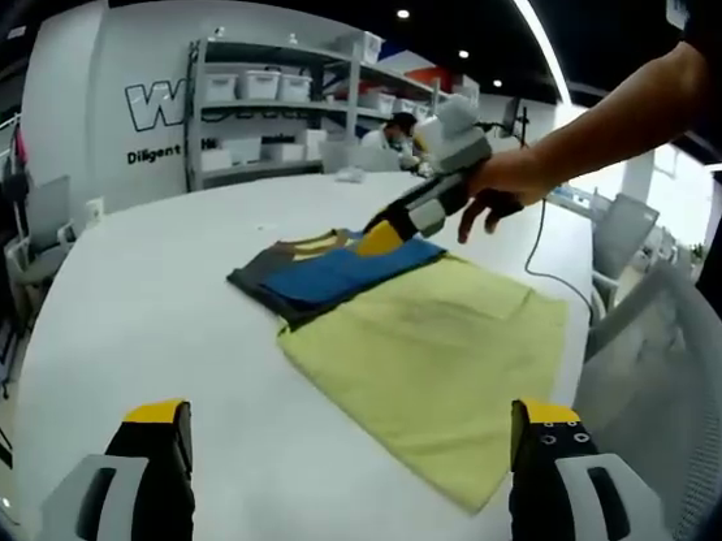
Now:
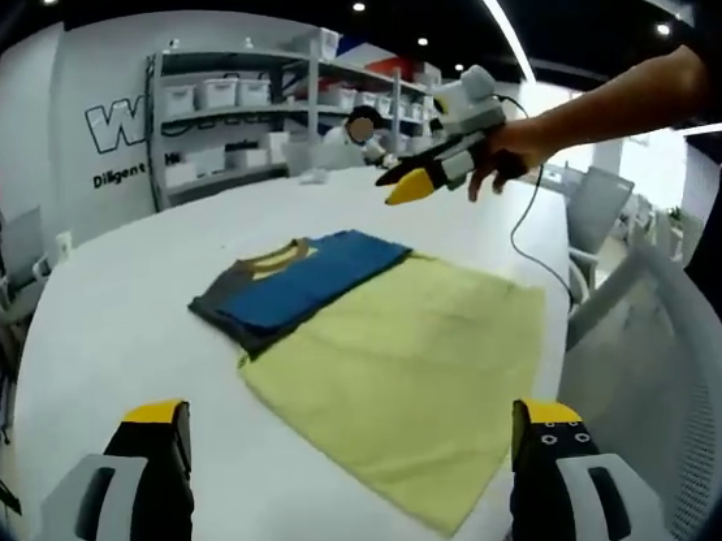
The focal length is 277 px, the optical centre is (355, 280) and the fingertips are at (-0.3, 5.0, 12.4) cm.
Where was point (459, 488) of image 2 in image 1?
[484, 467]
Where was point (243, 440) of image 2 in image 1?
[277, 405]
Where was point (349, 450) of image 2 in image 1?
[381, 422]
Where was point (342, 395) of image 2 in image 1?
[377, 372]
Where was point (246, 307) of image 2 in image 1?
[286, 284]
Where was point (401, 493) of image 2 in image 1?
[430, 466]
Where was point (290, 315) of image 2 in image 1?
[331, 295]
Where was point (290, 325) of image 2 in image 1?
[331, 304]
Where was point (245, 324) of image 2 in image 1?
[286, 298]
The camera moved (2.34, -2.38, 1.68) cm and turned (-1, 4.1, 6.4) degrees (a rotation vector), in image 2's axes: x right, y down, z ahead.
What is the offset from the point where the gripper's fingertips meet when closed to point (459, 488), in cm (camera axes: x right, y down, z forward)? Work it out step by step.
Same point in image 1: (484, 467)
Lens distortion: too large to triangulate
Depth ≈ 14.8 cm
Right of the camera ≈ 7.6 cm
Down from the camera ≈ 15.2 cm
Offset = (right, down, depth) - fingertips = (7.6, 15.2, 14.8) - (-0.3, 5.0, 12.4) = (7.9, 10.2, 2.4) cm
Is that point where the fingertips would close? no
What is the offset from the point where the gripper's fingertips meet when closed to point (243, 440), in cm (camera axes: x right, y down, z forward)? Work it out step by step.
Same point in image 1: (277, 405)
Lens distortion: too large to triangulate
Depth ≈ 18.3 cm
Right of the camera ≈ -9.0 cm
Down from the camera ≈ 12.9 cm
Offset = (right, down, depth) - fingertips = (-9.0, 12.9, 18.3) - (-0.3, 5.0, 12.4) = (-8.7, 7.9, 5.9) cm
Is that point where the fingertips would close? no
